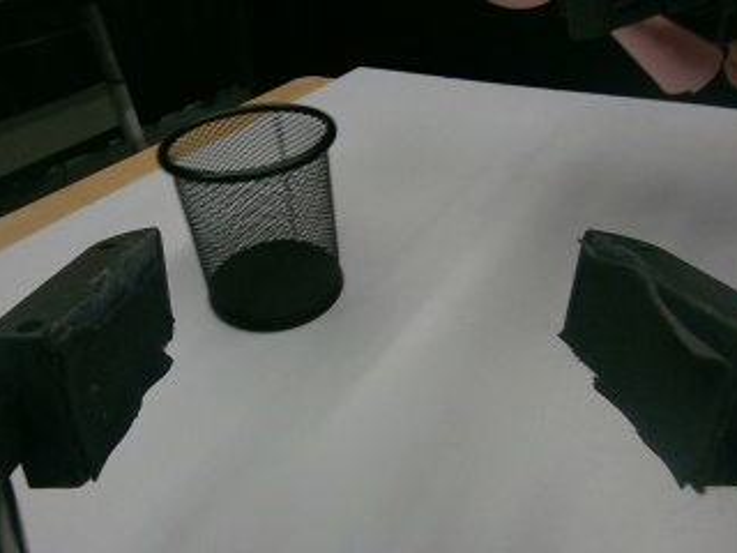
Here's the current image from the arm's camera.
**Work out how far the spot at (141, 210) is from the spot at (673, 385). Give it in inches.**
15.8 in.

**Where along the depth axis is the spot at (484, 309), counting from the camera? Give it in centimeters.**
28.6 cm.

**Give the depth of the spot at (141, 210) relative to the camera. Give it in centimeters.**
39.6 cm.

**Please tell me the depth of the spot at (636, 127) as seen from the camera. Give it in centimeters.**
45.9 cm.

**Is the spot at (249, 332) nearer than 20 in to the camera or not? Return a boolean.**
True

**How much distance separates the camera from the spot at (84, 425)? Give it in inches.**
2.7 in.

